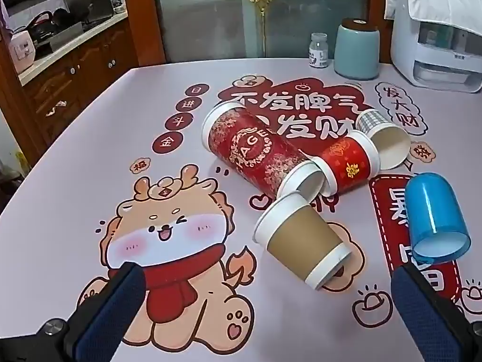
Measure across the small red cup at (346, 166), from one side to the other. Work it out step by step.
True span ≈ 6.2 cm
Opposite edges: (332, 144), (358, 185)
Span in pixels = √((358 − 332)² + (185 − 144)²) = 49 px
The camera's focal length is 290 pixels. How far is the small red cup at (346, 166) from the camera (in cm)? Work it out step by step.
Distance = focal length × true span / span in pixels = 290 × 6.2 / 49 = 36.7 cm
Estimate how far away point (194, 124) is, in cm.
52.2
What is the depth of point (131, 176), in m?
0.428
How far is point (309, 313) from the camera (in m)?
0.267
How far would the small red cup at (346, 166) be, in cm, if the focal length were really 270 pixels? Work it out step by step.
Distance = focal length × true span / span in pixels = 270 × 6.2 / 49 = 34.2 cm
